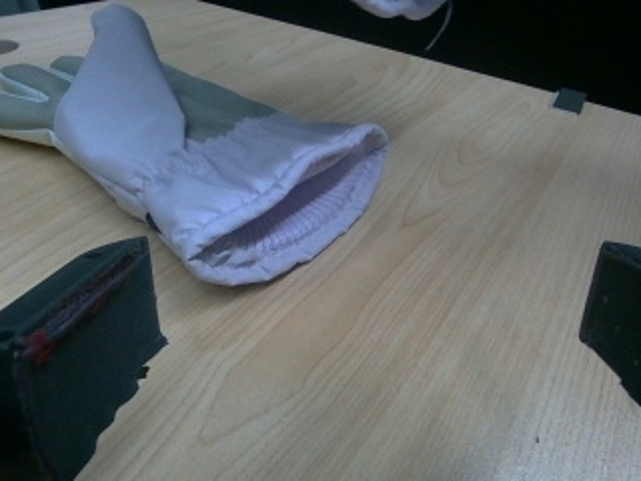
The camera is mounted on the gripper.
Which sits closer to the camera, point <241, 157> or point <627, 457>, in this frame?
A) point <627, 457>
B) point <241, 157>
A

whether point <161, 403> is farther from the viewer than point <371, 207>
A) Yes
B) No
B

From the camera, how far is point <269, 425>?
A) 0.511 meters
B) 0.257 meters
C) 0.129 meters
C

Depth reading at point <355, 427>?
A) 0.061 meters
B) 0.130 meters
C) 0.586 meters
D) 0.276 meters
B

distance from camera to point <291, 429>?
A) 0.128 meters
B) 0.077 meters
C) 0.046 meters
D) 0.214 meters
A

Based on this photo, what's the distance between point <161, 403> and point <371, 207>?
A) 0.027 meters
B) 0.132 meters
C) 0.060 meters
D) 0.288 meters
B

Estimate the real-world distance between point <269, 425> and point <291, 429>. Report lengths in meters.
0.007 meters

